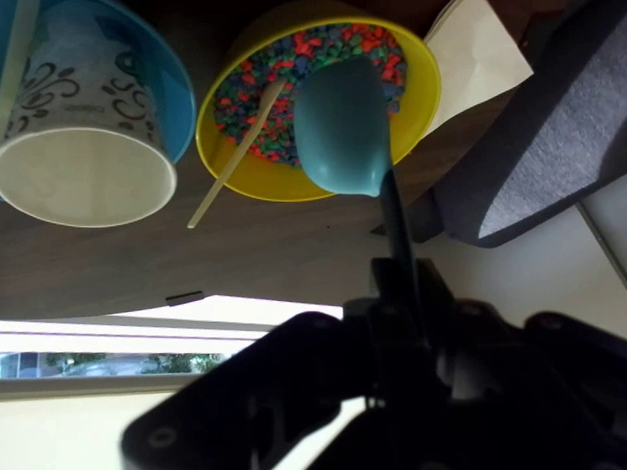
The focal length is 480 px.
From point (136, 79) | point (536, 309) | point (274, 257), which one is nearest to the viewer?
point (136, 79)

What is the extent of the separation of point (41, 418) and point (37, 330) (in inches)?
7.80

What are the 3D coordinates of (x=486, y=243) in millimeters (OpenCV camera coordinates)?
(568, 27, 1590)

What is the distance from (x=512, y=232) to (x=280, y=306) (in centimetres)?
79.2

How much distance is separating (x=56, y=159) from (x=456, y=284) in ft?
5.704

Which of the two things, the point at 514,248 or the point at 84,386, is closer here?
the point at 84,386

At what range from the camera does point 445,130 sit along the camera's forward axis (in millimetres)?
489

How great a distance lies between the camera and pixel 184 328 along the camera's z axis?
118.0 cm

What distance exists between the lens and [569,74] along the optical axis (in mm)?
1179

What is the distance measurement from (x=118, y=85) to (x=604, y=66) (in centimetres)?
121.4

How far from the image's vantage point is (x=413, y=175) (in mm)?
546

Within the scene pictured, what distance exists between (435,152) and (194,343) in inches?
36.52

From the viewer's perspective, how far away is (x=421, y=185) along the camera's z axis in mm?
566

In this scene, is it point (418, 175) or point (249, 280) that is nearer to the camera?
point (418, 175)

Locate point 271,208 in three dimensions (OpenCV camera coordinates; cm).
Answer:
(-4.6, -2.9, 53.5)

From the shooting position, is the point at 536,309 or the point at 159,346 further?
the point at 536,309

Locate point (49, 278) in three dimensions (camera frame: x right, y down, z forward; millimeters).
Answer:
(-303, 50, 555)

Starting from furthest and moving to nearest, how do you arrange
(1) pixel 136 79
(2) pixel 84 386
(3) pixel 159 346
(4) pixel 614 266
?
(4) pixel 614 266 → (3) pixel 159 346 → (2) pixel 84 386 → (1) pixel 136 79

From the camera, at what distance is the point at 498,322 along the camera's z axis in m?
0.124

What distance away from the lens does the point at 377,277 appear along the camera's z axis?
6.02 inches

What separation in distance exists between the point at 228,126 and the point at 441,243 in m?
1.652

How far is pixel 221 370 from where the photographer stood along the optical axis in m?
0.102

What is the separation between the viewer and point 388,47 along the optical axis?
0.329 m
